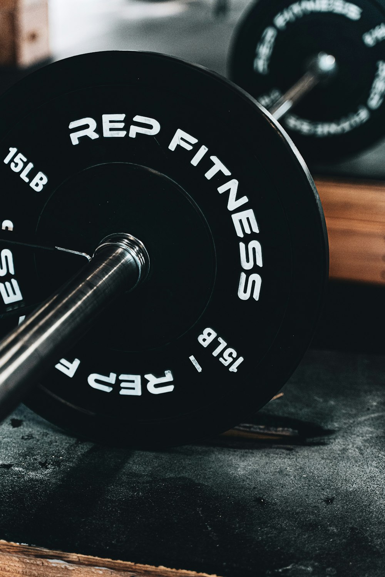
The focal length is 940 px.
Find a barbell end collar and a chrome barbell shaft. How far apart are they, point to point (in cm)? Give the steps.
Barbell end collar: at (131, 249), depth ≈ 109.4 cm
Chrome barbell shaft: at (305, 84), depth ≈ 191.9 cm
Offset in the image plane ≈ 47.8 cm
Depth offset = 191.9 − 109.4 = 82.5 cm
Distance = √(offset in the image plane² + depth offset²) = √(47.8² + 82.5²) = 95.3 cm
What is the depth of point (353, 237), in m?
1.787
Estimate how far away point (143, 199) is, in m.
1.107
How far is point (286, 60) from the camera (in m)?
2.018
